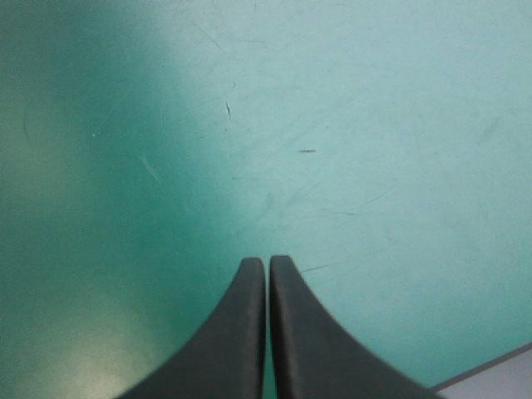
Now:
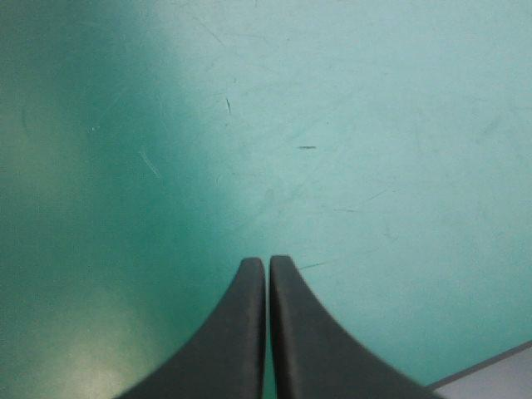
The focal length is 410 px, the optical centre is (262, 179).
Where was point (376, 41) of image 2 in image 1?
[375, 45]
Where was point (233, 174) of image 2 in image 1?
[233, 179]
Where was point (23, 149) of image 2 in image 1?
[25, 155]
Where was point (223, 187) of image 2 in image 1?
[223, 191]
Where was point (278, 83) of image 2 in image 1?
[277, 87]
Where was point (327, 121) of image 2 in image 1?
[327, 125]
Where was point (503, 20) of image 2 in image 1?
[501, 22]
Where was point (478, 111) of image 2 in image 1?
[477, 113]
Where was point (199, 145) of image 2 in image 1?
[199, 149]
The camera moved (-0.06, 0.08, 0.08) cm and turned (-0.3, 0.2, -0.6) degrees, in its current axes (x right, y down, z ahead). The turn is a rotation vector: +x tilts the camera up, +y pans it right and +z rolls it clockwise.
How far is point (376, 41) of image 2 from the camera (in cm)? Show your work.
Same point in image 1: (375, 45)
Lens distortion: small
Without the rotation = (375, 45) rotated by (0.3, -0.2, 0.6) degrees = (375, 44)
Disparity in y = 44 − 41 = 3 px, too small to triangulate
Depth ≈ 24.1 cm
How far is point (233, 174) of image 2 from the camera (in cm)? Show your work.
Same point in image 1: (233, 179)
Lens distortion: small
Without the rotation = (233, 179) rotated by (0.3, -0.2, 0.6) degrees = (232, 177)
Disparity in y = 177 − 174 = 3 px, too small to triangulate
Depth ≈ 21.9 cm
